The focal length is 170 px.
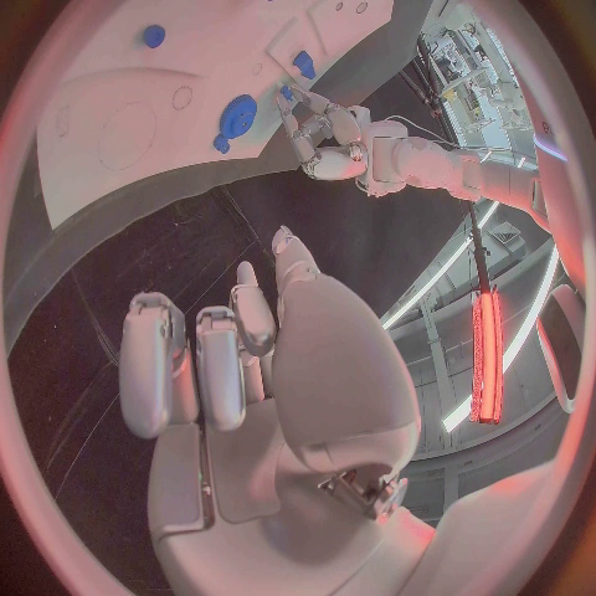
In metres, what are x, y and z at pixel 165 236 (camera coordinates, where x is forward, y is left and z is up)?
(0.541, 0.496, 0.194)

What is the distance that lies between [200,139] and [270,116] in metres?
0.146

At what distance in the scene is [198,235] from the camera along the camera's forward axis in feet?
2.158

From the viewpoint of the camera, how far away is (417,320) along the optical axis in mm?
2411

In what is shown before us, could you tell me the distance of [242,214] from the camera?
82.4 centimetres

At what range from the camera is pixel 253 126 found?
0.238 metres

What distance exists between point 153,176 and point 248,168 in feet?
0.863

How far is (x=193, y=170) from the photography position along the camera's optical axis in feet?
0.708

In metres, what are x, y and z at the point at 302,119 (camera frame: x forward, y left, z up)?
(0.343, -0.027, 0.368)

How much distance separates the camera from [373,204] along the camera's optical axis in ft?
2.468

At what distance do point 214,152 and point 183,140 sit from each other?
77mm

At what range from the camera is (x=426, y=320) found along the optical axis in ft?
7.206

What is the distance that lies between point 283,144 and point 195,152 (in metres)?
0.295

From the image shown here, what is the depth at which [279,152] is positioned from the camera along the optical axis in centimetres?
42.1

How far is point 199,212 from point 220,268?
0.241 meters

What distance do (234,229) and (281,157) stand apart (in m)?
0.431

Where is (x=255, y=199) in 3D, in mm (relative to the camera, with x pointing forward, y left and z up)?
(775, 182, 393)

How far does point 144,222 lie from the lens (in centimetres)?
45.6
